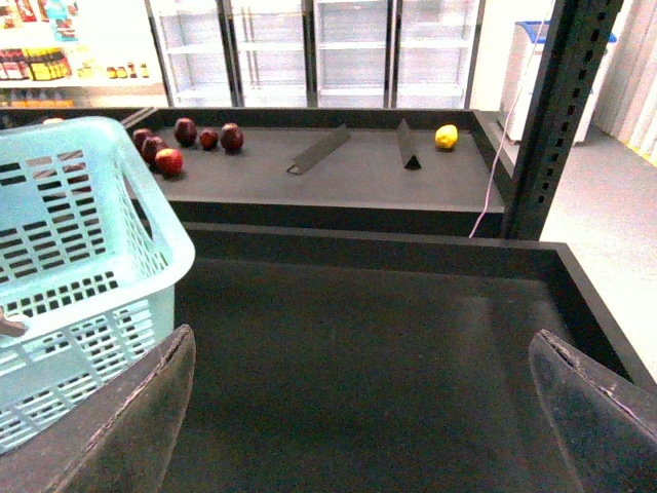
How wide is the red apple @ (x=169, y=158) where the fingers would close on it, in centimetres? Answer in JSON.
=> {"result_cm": 7.1}
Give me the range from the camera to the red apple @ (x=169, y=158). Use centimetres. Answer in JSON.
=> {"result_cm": 114.6}
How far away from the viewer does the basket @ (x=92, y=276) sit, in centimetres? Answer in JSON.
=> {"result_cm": 51.8}
